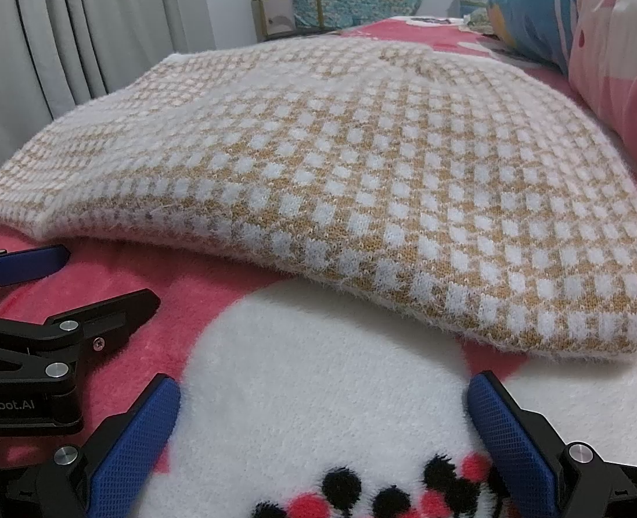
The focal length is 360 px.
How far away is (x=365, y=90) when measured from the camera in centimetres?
19.2

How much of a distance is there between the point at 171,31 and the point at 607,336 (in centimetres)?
276.2

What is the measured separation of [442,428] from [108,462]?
9.4cm

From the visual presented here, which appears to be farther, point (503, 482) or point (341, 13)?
point (341, 13)

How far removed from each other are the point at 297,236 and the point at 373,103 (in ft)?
0.323

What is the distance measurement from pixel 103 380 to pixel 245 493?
0.076m

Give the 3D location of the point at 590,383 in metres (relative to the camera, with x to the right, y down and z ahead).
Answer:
(0.100, 0.042, 0.098)

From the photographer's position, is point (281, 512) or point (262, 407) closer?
point (281, 512)

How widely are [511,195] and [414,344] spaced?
3.09 inches

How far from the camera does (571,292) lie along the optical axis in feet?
0.348

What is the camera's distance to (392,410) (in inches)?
4.07

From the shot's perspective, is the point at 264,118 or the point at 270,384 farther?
the point at 264,118

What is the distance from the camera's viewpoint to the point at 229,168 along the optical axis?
145 millimetres

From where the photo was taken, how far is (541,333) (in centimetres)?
10.4

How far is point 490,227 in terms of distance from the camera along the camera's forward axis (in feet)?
0.431

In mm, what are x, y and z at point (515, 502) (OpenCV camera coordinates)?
(51, 60, 66)

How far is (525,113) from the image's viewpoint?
0.582 ft

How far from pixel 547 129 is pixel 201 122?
0.626 feet

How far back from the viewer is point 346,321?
0.131 m

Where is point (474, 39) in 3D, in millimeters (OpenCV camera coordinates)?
(443, -653, 835)

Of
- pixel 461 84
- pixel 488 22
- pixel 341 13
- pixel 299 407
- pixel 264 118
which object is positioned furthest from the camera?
pixel 341 13

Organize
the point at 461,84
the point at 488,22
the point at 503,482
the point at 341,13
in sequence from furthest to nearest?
the point at 341,13, the point at 488,22, the point at 461,84, the point at 503,482

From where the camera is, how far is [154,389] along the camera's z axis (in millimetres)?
97
